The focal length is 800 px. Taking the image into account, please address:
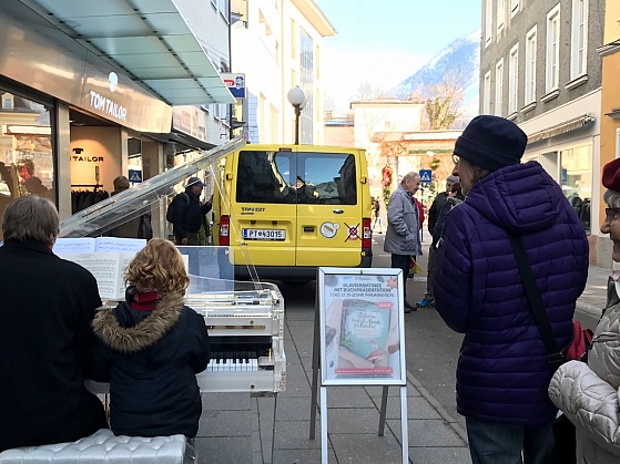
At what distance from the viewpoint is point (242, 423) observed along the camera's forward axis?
18.2 feet

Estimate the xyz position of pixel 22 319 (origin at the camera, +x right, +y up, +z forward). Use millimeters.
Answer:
(-1151, -354, 3251)

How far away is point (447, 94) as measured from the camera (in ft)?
185

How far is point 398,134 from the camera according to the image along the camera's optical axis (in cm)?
4659

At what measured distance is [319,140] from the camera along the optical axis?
58.1m

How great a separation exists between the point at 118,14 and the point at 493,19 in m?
23.4

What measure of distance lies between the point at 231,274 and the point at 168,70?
30.1 ft

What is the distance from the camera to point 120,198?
4641 mm

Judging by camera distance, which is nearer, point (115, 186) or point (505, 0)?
point (115, 186)

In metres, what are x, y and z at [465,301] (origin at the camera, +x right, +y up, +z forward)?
(0.50, -0.22, 2.54)

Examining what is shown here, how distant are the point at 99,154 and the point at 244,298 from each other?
11425mm

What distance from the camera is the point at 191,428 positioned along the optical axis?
3.54 metres

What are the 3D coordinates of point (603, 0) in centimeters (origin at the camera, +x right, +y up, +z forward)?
(613, 482, 1669)

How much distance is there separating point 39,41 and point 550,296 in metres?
8.02

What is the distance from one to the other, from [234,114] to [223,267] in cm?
2580

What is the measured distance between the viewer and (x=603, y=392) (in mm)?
1945

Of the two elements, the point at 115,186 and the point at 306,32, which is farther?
the point at 306,32

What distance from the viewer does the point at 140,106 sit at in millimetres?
14300

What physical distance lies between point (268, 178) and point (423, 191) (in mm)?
24206

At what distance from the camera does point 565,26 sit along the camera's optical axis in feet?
64.2

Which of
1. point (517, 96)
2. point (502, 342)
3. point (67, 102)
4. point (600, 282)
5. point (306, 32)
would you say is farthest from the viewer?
point (306, 32)

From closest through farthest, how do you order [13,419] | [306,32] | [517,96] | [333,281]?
[13,419]
[333,281]
[517,96]
[306,32]

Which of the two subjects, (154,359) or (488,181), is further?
(154,359)
